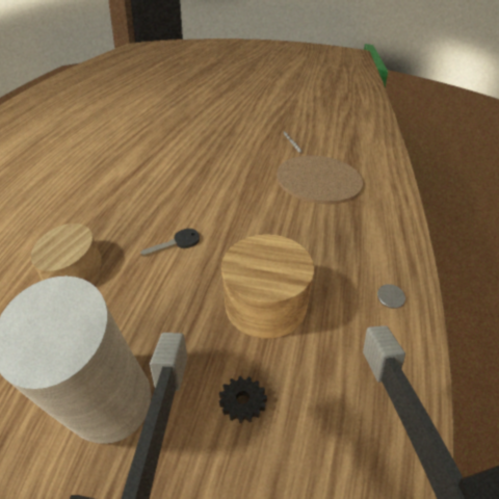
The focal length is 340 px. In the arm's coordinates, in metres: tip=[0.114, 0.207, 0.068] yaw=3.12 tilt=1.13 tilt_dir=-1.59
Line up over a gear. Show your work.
Gear: pixel (238, 391)
Where the gripper would land if lowered vertically: (268, 410)
Offset right in the picture ~ -0.017 m
Offset up in the picture ~ 0.010 m
Picture right, in the arm's axes = (cos(yaw), sin(yaw)) = (cos(3.12), sin(3.12)) = (-1.000, 0.022)
Picture up, in the arm's axes = (-sin(yaw), cos(yaw)) = (-0.022, -1.000)
Move = offset right * picture right + offset up * picture up = -0.017 * (-1.000, 0.022) + 0.010 * (-0.022, -1.000) = (0.017, -0.010) m
New position = tip + move = (0.114, 0.207) + (0.017, -0.010) = (0.131, 0.197) m
Length of the move = sqrt(0.017**2 + (-0.010)**2) = 0.01972 m
Already lined up (within 0.02 m)? 0.01972 < 0.02, so yes
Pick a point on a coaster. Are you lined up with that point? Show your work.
Coaster: pixel (319, 179)
Where the gripper would land if lowered vertically: (268, 410)
Offset right in the picture ~ 0.065 m
Offset up in the picture ~ 0.232 m
Picture right, in the arm's axes = (cos(yaw), sin(yaw)) = (cos(3.12), sin(3.12)) = (-1.000, 0.022)
Picture up, in the arm's axes = (-sin(yaw), cos(yaw)) = (-0.022, -1.000)
Move = offset right * picture right + offset up * picture up = 0.065 * (-1.000, 0.022) + 0.232 * (-0.022, -1.000) = (-0.070, -0.231) m
New position = tip + move = (0.114, 0.207) + (-0.070, -0.231) = (0.044, -0.024) m
Length of the move = sqrt((-0.070)**2 + (-0.231)**2) = 0.241 m
Lined up (within 0.02 m)? 0.241 >= 0.02, so no
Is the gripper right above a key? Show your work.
Key: pixel (179, 240)
Where the gripper would land if lowered vertically: (268, 410)
Offset right in the picture ~ -0.067 m
Offset up in the picture ~ 0.141 m
Picture right, in the arm's axes = (cos(yaw), sin(yaw)) = (cos(3.12), sin(3.12)) = (-1.000, 0.022)
Picture up, in the arm's axes = (-sin(yaw), cos(yaw)) = (-0.022, -1.000)
Move = offset right * picture right + offset up * picture up = -0.067 * (-1.000, 0.022) + 0.141 * (-0.022, -1.000) = (0.064, -0.142) m
New position = tip + move = (0.114, 0.207) + (0.064, -0.142) = (0.178, 0.065) m
Length of the move = sqrt(0.064**2 + (-0.142)**2) = 0.156 m
Lined up (within 0.02 m)? 0.156 >= 0.02, so no
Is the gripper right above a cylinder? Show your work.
Cylinder: pixel (266, 285)
Where the gripper would land if lowered vertically: (268, 410)
Offset right in the picture ~ 0.000 m
Offset up in the picture ~ 0.061 m
Picture right, in the arm's axes = (cos(yaw), sin(yaw)) = (cos(3.12), sin(3.12)) = (-1.000, 0.022)
Picture up, in the arm's axes = (-sin(yaw), cos(yaw)) = (-0.022, -1.000)
Move = offset right * picture right + offset up * picture up = 0.000 * (-1.000, 0.022) + 0.061 * (-0.022, -1.000) = (-0.001, -0.061) m
New position = tip + move = (0.114, 0.207) + (-0.001, -0.061) = (0.113, 0.146) m
Length of the move = sqrt((-0.001)**2 + (-0.061)**2) = 0.061 m
Lined up (within 0.02 m)? 0.061 >= 0.02, so no
